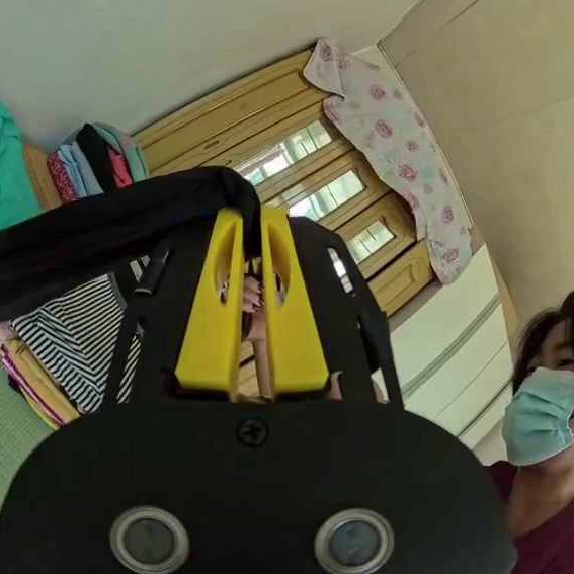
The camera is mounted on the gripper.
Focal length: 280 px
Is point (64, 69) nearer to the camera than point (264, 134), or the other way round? That's point (64, 69).
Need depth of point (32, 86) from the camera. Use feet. Roughly 2.6 ft.
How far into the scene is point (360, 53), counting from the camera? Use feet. Approximately 9.2 ft.
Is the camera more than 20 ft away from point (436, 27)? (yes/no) No.
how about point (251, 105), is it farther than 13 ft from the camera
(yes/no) No.
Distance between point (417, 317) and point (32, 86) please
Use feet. Best guess: 11.5 ft.
